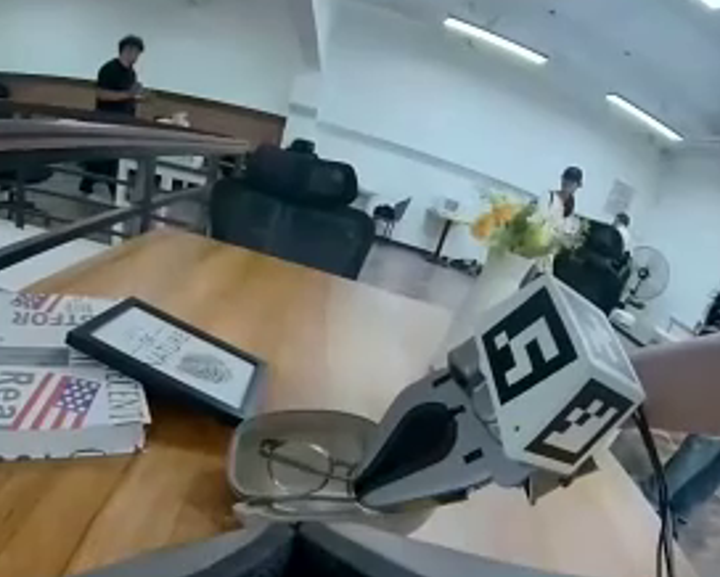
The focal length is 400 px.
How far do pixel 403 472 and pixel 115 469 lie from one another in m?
0.234

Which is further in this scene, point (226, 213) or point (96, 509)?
point (226, 213)

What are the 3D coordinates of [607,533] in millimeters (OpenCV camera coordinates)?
(323, 292, 422)

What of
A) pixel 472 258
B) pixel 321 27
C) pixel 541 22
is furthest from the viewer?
pixel 472 258

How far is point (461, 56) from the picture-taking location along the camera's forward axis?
5.376 meters

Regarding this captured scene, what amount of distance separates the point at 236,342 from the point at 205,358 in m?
0.122

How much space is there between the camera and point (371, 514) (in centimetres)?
26.9

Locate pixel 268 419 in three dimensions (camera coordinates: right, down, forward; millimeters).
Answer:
(-79, 117, 335)

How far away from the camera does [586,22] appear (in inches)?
163.68

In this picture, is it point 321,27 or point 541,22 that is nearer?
point 321,27

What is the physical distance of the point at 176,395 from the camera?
13.44 inches

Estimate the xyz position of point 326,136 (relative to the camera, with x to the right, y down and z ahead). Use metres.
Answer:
(-0.432, -2.211, 5.683)

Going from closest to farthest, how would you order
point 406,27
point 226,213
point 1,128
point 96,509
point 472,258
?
point 96,509 → point 1,128 → point 226,213 → point 406,27 → point 472,258

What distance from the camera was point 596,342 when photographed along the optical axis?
7.89 inches

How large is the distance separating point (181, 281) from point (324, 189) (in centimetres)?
68.5

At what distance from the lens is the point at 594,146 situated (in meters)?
5.900

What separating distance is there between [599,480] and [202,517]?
22.80 inches

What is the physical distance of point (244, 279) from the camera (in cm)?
81.7

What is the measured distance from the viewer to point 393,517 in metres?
0.268

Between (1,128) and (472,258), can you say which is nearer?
(1,128)

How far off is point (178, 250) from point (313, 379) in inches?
20.08

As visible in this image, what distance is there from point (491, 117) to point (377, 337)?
19.322ft

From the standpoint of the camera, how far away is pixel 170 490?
275 millimetres
